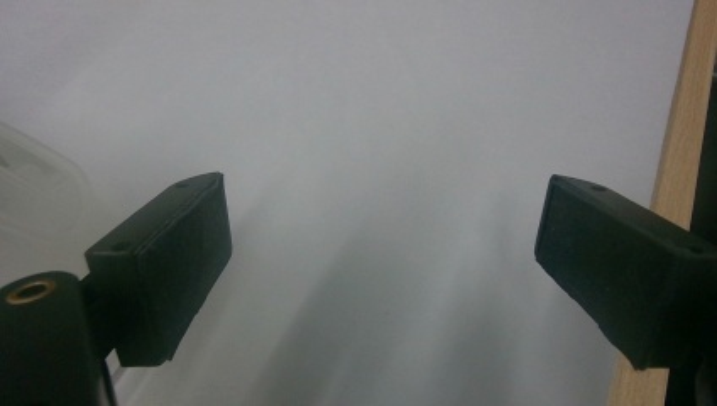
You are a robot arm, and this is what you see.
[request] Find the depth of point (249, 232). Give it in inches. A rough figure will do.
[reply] about 6 in
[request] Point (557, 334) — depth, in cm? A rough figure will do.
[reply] about 11 cm
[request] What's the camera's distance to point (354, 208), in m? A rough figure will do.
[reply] about 0.14 m
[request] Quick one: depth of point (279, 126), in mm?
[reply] about 169 mm
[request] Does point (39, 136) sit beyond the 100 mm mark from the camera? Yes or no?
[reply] yes
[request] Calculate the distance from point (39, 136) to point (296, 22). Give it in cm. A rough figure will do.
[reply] about 14 cm
